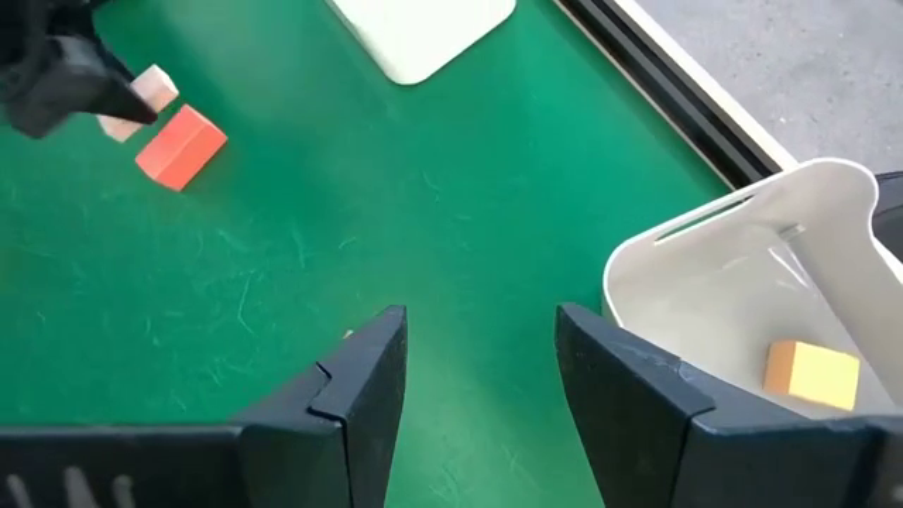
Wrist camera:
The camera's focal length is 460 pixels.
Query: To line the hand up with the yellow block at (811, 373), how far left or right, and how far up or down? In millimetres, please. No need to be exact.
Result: 183 right / 90 down
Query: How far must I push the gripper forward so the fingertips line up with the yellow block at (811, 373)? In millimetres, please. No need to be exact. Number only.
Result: 109
